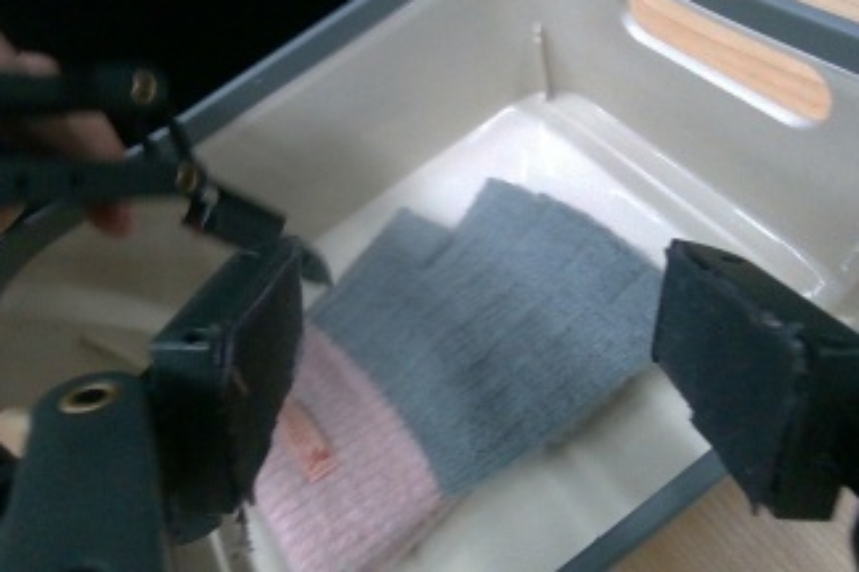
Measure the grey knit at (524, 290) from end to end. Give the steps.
Real size ≈ 9.6 cm
Endpoints: (386, 396), (605, 229)
Size in pixels = √((605 - 386)² + (396 - 229)²) = 275 px
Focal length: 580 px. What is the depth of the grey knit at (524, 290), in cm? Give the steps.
Depth = focal length · real size / size in pixels = 580 · 9.6 / 275 = 20.2 cm
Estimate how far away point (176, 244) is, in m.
0.235
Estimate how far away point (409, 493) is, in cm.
16.6
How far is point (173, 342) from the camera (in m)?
0.065
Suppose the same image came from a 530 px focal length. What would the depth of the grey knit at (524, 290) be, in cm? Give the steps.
Depth = focal length · real size / size in pixels = 530 · 9.6 / 275 = 18.5 cm
